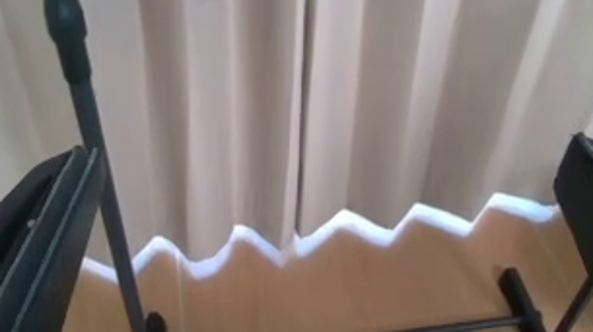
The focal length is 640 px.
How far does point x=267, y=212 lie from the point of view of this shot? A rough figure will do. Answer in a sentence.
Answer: I'd say 4 feet.
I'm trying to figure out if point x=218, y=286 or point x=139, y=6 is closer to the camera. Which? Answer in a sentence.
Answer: Point x=139, y=6 is in front.
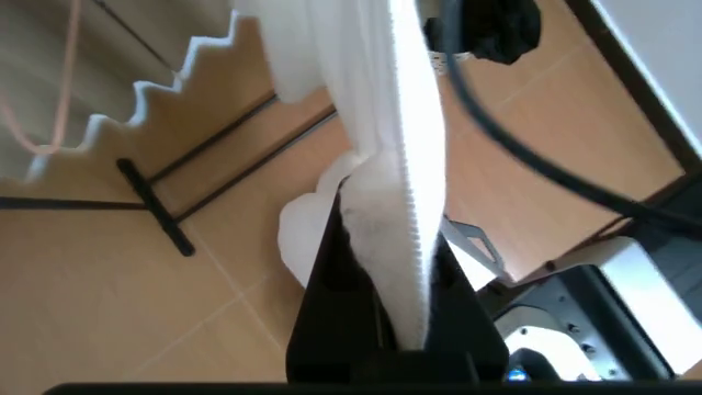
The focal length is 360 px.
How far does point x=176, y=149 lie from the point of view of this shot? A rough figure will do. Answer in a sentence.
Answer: I'd say 4 feet.
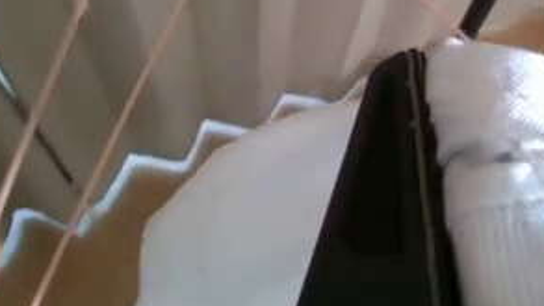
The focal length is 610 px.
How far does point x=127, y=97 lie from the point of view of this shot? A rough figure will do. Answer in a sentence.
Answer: I'd say 4 feet.
